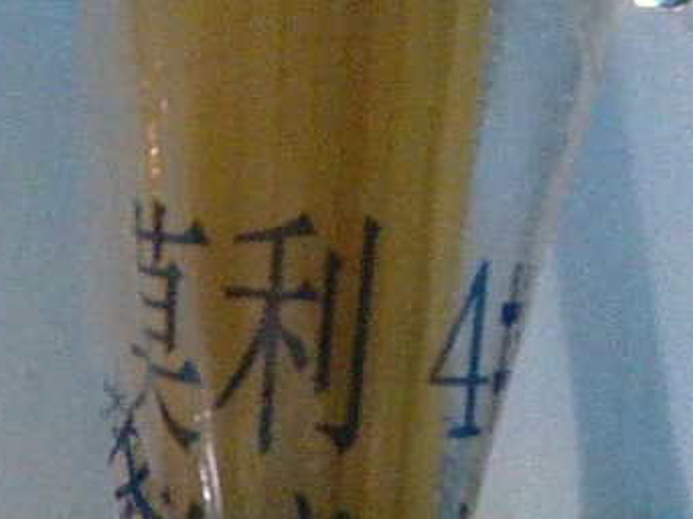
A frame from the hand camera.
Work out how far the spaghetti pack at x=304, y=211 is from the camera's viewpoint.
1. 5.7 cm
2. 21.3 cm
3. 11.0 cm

1. 5.7 cm

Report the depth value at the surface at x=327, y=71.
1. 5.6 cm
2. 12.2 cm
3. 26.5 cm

1. 5.6 cm

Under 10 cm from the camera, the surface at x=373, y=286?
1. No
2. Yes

2. Yes

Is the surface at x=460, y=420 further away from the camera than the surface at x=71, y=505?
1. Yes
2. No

2. No

